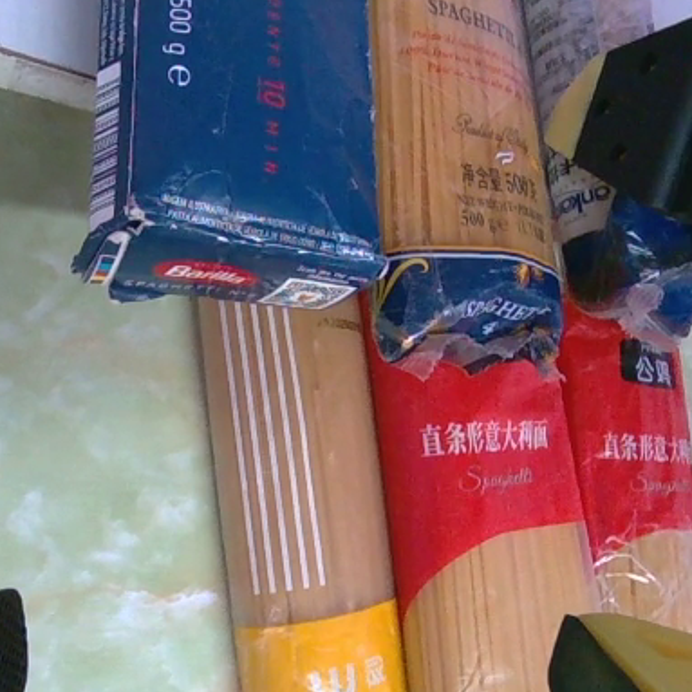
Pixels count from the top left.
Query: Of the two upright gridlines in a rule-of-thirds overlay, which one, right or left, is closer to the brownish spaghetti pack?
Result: Right
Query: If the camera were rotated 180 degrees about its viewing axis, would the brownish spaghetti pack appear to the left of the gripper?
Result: Yes
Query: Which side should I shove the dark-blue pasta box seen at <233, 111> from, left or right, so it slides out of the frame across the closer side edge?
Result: Right
